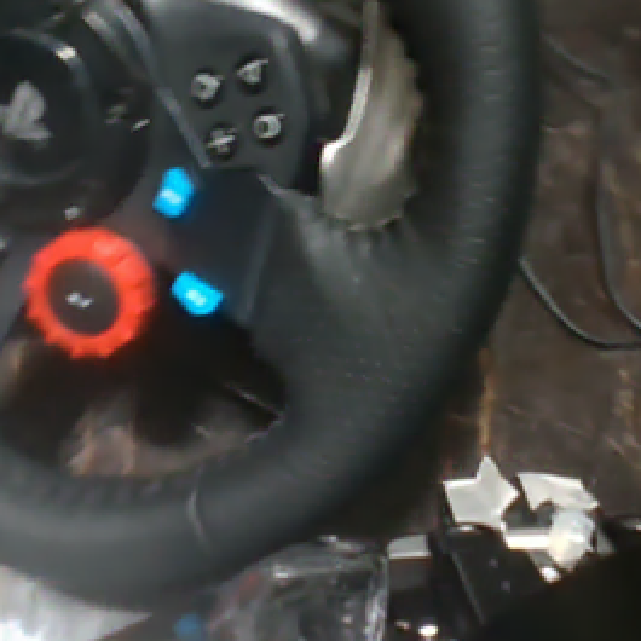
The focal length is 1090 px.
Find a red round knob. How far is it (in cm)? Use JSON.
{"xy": [90, 286], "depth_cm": 30.0}
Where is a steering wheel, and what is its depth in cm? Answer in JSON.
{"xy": [8, 56], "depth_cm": 29.3}
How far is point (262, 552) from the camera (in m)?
0.301
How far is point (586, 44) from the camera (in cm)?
55.2
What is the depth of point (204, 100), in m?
0.288
